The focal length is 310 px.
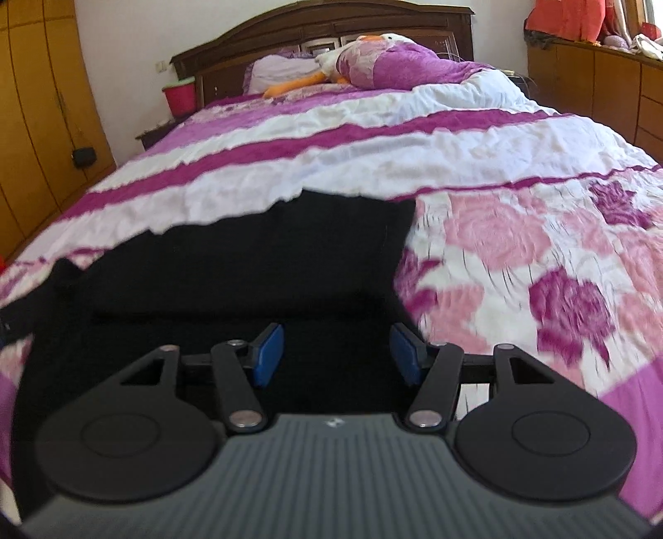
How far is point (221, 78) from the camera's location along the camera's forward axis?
67.97 inches

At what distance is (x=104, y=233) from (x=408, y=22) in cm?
207.6

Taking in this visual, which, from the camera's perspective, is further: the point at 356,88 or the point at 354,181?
the point at 356,88

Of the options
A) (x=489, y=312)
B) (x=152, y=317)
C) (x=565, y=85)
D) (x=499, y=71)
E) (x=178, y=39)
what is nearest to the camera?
(x=489, y=312)

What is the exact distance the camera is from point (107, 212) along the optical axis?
1.737 feet

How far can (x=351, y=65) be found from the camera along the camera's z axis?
1019 millimetres

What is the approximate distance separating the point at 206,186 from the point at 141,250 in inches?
6.47

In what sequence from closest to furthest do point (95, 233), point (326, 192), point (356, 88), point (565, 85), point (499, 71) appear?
point (326, 192) → point (95, 233) → point (499, 71) → point (356, 88) → point (565, 85)

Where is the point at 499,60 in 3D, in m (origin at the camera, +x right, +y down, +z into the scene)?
(1.194, -1.414, 1.686)

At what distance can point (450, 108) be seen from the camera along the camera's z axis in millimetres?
657

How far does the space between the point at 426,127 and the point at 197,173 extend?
46.6 centimetres

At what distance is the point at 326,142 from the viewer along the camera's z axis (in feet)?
1.78

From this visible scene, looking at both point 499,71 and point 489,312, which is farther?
point 499,71

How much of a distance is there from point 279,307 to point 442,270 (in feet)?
0.44

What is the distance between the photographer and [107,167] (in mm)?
2046

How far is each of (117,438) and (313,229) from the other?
0.28 metres

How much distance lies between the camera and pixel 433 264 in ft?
0.83

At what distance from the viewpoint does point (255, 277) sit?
0.27m

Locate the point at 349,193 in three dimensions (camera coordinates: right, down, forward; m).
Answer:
(0.017, -0.076, 0.379)

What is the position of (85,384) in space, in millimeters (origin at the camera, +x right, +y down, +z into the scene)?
(-228, 118, 192)

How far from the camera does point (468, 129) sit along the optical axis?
494 mm

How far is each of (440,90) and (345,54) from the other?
1.901 ft

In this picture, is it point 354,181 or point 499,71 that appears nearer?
point 354,181
